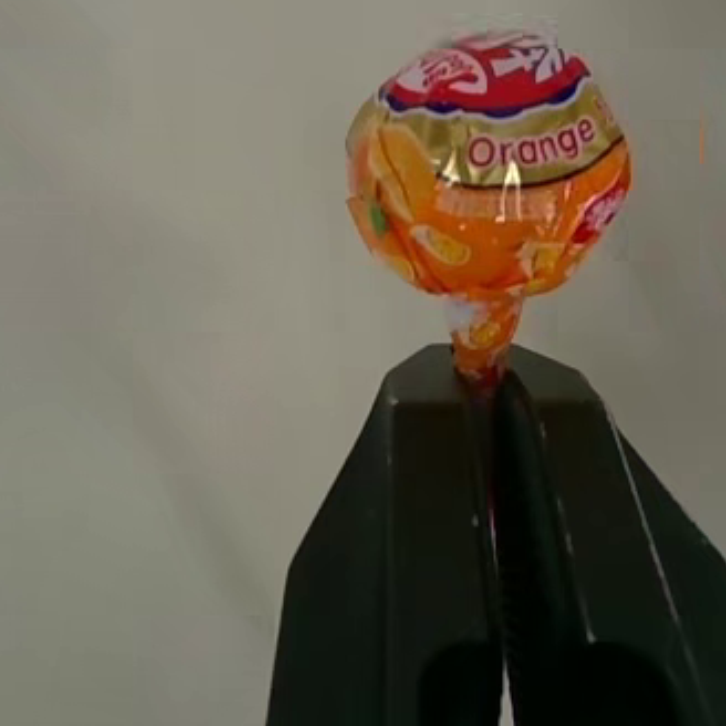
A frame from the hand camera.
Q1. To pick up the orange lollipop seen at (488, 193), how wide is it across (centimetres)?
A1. 2.7cm

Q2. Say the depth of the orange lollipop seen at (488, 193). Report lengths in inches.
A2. 3.1in

